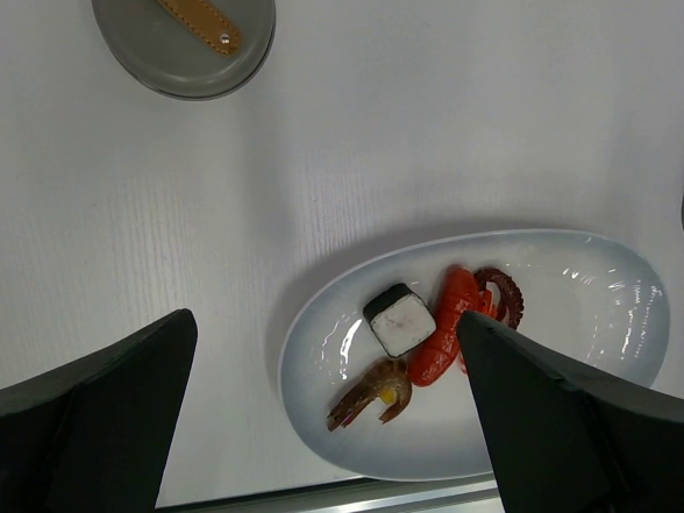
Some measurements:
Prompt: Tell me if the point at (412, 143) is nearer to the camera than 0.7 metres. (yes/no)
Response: yes

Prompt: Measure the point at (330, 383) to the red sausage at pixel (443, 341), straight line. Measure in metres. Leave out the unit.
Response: 0.089

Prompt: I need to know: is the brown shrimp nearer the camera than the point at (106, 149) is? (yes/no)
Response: no

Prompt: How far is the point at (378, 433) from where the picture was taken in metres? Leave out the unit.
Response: 0.354

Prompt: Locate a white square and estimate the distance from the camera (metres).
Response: (405, 321), 0.323 metres

